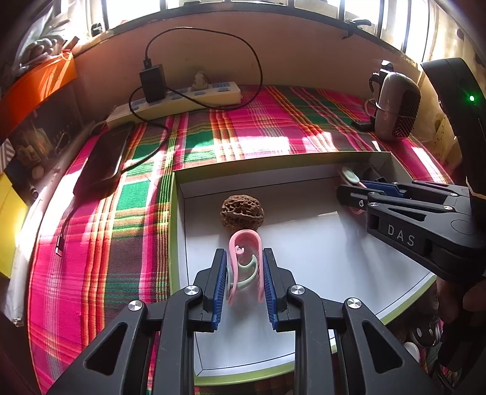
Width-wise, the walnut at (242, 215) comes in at 32 millimeters.
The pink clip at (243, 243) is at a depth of 125 millimeters.
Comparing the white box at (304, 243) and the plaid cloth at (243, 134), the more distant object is the plaid cloth.
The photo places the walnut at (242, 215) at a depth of 129 millimeters.
